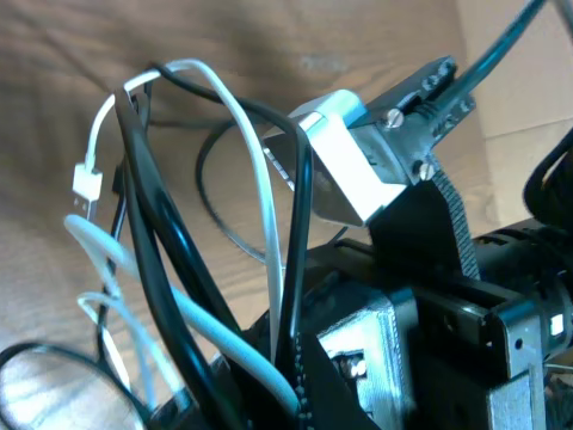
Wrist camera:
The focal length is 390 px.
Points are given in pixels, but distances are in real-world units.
Input: Between pixel 36,228 and pixel 232,90, what's the distance?
Output: I get 19.8 cm.
Input: How far does pixel 36,228 lie from the point of view of this shot?
Output: 22.8 cm or so.
Input: What's the z-distance of pixel 407,387 from the camera?
Output: Somewhere near 11.8 cm.
Input: closest to cam between pixel 315,252 and pixel 475,131?
Output: That's pixel 315,252.
Input: Who's farther from the camera here, pixel 390,379 or pixel 223,404?
Output: Pixel 390,379 sits farther back.
Input: Along the viewing direction, how far away is pixel 232,90?
Output: I'd say 34.8 cm.
